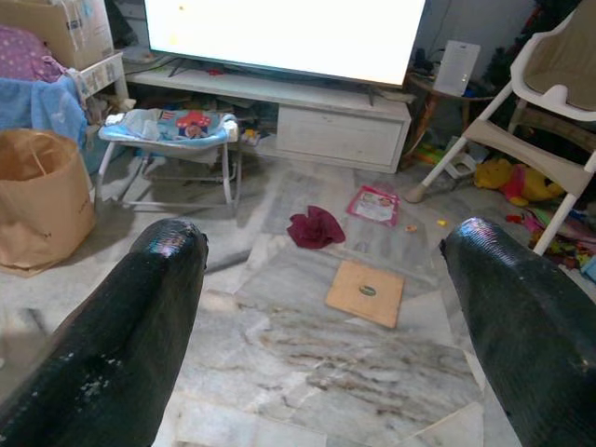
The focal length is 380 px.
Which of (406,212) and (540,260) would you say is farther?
(406,212)

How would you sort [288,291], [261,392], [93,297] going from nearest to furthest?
[93,297]
[261,392]
[288,291]

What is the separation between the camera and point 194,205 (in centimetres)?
138.6

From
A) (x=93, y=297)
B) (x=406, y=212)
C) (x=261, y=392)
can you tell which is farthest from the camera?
(x=406, y=212)

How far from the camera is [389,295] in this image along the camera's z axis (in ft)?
3.755

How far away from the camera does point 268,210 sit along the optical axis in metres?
1.416

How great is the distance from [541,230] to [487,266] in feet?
5.345

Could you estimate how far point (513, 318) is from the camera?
0.074 metres

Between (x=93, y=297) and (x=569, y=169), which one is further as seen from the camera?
(x=569, y=169)

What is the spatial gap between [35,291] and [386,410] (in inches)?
37.88

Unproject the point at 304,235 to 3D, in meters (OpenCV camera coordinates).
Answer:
(0.025, 0.054, 1.323)

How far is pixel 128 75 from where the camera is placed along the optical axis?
1590mm

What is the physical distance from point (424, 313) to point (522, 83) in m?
0.870

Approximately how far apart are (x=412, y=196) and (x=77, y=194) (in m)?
1.200

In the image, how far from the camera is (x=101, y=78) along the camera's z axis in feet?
4.551

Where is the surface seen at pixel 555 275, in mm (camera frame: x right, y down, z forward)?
(50, 11, 72)

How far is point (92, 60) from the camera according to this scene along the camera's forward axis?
1337 mm

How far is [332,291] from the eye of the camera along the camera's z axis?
1.134 m

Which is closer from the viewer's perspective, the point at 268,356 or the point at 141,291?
the point at 141,291

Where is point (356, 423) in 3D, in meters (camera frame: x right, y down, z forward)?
(0.131, 0.456, 0.845)

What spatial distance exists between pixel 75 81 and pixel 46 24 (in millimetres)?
179

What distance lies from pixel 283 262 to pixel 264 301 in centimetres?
17.2

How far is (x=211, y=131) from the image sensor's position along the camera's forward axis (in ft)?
5.006
